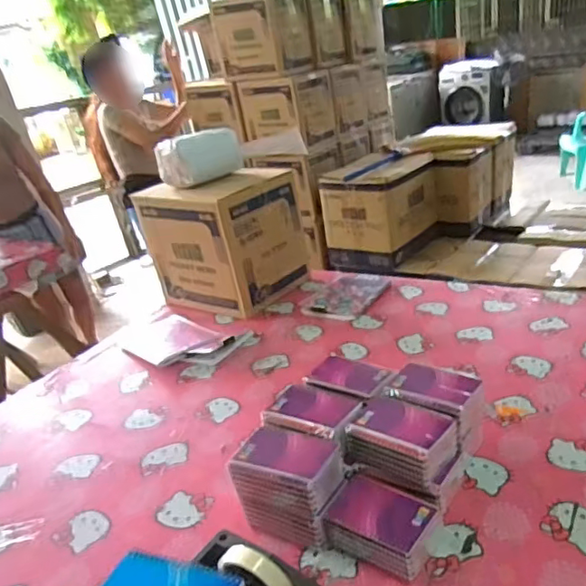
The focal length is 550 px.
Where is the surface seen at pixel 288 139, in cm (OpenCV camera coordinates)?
(-0.5, -63.6, 253.8)

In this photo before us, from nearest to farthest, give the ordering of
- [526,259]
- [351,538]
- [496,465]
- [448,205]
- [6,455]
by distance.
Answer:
1. [351,538]
2. [496,465]
3. [6,455]
4. [526,259]
5. [448,205]

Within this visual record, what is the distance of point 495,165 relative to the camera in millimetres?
2750

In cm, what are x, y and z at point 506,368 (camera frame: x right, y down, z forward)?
(41.4, 14.6, 101.1)

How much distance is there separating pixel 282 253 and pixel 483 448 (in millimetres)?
805

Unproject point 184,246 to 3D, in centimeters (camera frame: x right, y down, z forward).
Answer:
(-25.6, -10.0, 141.5)

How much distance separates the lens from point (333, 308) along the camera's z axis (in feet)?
4.476

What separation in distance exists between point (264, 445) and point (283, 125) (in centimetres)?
200.3

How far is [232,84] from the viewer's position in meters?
2.600

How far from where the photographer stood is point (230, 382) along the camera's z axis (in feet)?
3.761

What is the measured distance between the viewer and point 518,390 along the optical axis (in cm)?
94.5

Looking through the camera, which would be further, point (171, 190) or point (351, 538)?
point (171, 190)

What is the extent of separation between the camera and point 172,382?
119.1 centimetres

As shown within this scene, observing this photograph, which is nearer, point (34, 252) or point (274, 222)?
point (274, 222)

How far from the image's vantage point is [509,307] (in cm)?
123.8

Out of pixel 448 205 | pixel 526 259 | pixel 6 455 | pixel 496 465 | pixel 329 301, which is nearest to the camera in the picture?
pixel 496 465

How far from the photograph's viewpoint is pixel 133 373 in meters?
1.246

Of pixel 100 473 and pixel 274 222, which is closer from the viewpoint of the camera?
pixel 100 473

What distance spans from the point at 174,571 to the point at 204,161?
3.657 feet

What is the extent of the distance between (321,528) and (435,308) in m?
0.720

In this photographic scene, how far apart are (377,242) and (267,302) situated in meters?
1.009

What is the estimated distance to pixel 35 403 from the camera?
1200 mm

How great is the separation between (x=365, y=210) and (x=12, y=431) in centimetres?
160.4
